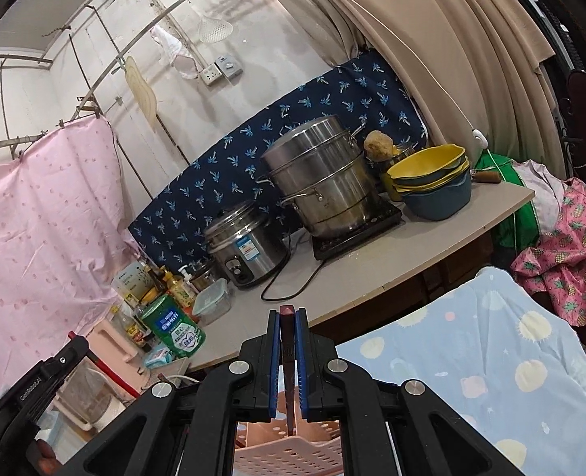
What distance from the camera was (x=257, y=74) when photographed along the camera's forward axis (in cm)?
95.7

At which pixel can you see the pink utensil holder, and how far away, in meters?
(286,457), 0.186 meters

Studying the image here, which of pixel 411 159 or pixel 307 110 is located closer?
pixel 411 159

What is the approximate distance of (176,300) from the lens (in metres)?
0.939

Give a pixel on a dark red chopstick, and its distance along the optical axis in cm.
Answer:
(287, 313), 11.6 cm

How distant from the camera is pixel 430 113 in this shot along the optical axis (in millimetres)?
758

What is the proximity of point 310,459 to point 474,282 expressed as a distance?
400mm

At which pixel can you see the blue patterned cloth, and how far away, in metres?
(488, 368), 0.223 metres

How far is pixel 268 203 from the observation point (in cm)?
105.0

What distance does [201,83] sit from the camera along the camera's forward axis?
3.160 feet

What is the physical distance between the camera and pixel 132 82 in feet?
2.488

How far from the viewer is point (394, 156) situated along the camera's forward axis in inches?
29.10

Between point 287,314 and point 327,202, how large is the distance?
1.864ft

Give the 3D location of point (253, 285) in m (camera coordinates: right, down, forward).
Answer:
(-0.138, 0.167, 0.863)

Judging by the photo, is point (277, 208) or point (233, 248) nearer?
point (233, 248)

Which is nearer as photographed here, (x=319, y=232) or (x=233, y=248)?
(x=319, y=232)

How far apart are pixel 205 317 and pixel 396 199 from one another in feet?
2.499

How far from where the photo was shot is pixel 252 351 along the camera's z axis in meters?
0.088

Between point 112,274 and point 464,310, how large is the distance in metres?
1.285

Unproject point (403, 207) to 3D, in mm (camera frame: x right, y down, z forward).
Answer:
(359, -104, 755)
